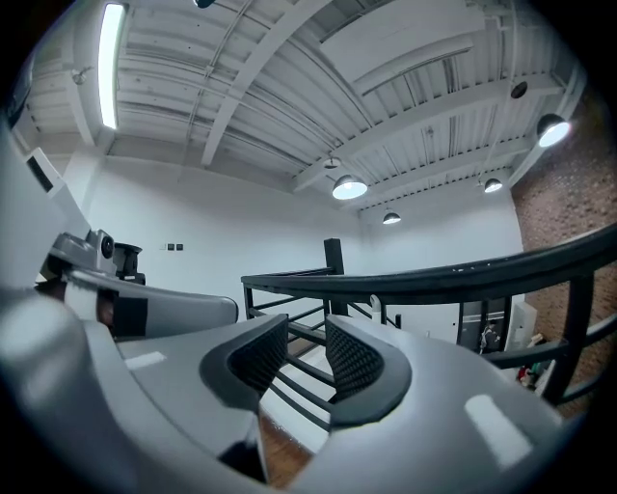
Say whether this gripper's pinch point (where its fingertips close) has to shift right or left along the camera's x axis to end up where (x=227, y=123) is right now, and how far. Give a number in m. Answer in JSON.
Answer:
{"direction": "left", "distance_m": 0.916}

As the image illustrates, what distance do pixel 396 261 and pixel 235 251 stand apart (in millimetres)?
4905

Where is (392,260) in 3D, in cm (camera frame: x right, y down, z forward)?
(303.8, 59.4, 464.6)

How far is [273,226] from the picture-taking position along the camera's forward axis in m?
2.679

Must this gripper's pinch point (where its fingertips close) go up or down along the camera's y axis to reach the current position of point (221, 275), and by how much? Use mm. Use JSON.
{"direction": "down", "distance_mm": 412}

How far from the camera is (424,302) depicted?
250mm

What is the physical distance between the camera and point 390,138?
1.702 meters

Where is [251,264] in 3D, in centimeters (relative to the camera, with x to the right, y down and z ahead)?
(-90.6, 34.2, 229.2)

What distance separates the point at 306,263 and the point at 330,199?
2.118 metres

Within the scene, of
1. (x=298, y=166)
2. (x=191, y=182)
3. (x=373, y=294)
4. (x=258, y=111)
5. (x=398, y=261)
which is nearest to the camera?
(x=373, y=294)

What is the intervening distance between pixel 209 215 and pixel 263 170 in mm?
1420

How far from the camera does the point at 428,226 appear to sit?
3.874m

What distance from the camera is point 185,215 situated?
5.599ft

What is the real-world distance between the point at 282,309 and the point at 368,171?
139.25 inches

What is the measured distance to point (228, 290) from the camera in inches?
78.22

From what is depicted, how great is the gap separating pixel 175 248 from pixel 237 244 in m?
0.907

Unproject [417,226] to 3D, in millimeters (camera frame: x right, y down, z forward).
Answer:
(3698, -590, 4111)

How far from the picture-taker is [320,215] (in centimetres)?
367.0

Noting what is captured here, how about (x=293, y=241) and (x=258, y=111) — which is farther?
(x=293, y=241)

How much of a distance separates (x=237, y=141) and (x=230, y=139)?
0.369ft

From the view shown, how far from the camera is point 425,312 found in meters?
3.641

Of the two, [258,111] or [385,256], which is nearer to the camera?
[258,111]

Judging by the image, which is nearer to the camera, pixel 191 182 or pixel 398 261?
pixel 191 182

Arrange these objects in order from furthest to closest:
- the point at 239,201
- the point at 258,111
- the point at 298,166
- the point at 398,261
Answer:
the point at 398,261
the point at 298,166
the point at 239,201
the point at 258,111

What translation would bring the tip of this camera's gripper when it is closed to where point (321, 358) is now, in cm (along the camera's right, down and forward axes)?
(15.2, 103.5, 106.4)

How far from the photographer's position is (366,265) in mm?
5019

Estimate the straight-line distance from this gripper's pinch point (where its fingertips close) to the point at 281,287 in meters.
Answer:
0.541
